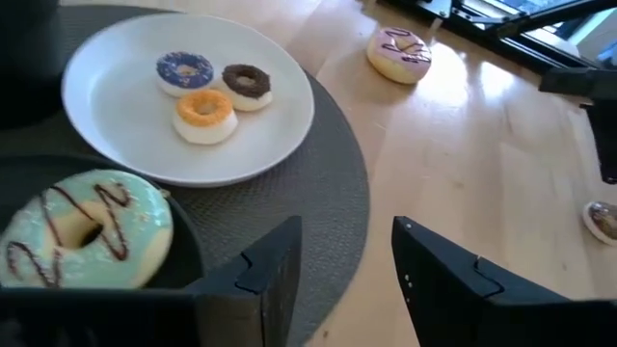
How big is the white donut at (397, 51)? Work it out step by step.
True span ≈ 7.8 cm
Edge pixels: (370, 40), (427, 69)
Span in pixels = √((427 - 370)² + (69 - 40)²) = 64 px
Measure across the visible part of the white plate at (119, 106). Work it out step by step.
True span ≈ 19.0 cm
Edge pixels: (63, 88), (312, 112)
Span in pixels = √((312 - 63)² + (112 - 88)²) = 250 px
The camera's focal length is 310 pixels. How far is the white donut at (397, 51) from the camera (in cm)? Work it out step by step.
Distance = focal length × true span / span in pixels = 310 × 7.8 / 64 = 37.8 cm
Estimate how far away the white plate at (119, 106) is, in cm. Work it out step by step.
Distance = focal length × true span / span in pixels = 310 × 19.0 / 250 = 23.6 cm
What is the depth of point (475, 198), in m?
0.317
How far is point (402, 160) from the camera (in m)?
0.317
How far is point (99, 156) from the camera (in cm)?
22.8
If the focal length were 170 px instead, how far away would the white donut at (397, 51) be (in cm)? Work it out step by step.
Distance = focal length × true span / span in pixels = 170 × 7.8 / 64 = 20.7 cm
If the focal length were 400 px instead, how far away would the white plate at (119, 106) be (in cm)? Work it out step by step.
Distance = focal length × true span / span in pixels = 400 × 19.0 / 250 = 30.4 cm
